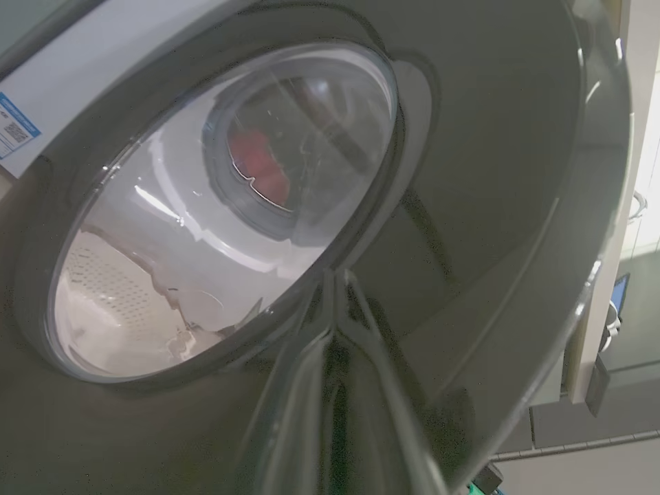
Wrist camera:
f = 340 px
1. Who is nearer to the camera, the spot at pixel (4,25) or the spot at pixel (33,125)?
The spot at pixel (4,25).
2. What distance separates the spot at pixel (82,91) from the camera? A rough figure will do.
0.42 metres.
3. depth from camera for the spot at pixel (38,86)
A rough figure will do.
0.42 metres.
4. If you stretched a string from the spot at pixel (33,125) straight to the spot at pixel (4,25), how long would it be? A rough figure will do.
0.13 metres.
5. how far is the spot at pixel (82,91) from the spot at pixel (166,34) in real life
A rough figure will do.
0.15 metres.
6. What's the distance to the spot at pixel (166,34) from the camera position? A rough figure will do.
0.37 metres.
